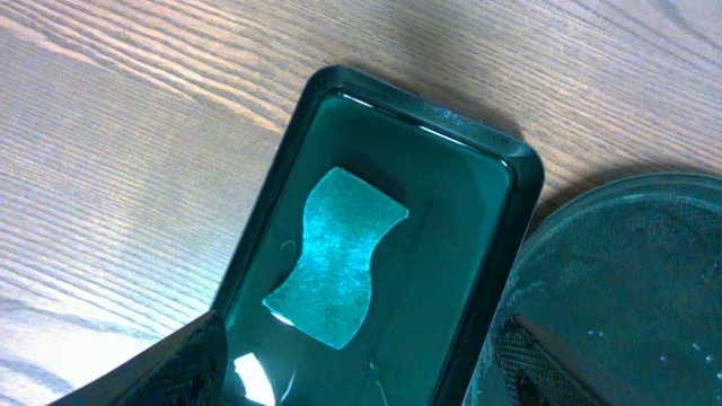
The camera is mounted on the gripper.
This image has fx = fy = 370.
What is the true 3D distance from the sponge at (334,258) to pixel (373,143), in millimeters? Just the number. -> 98
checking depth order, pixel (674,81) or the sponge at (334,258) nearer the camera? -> sponge at (334,258)
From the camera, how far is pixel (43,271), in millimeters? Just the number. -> 274
